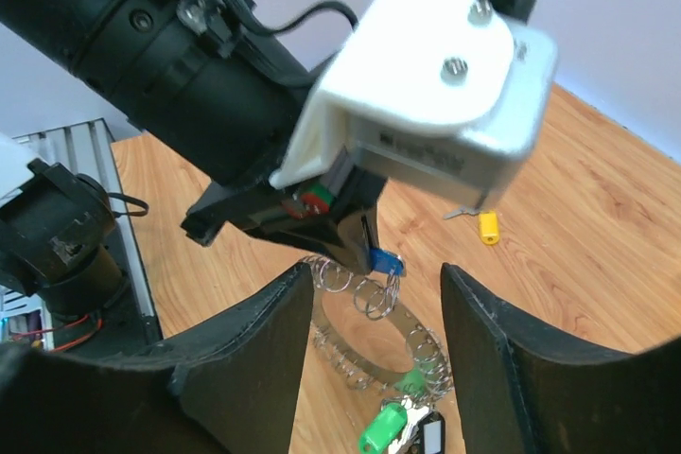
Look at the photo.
[request] Were both items moved onto the same ray from the camera without changing their distances, which would be the occluder, the yellow key near (491, 226) or the green key near (388, 425)?
[reply] the green key
[request] For a viewer looking at a mirror reflection of this photo, which item sits on the right-hand side, the yellow key near (491, 226) or the blue key near (388, 262)?
[reply] the blue key
[request] Would 'it's to the right of the green key near (388, 425)' be a correct hint for locating the yellow key near (491, 226) in this photo?
[reply] yes
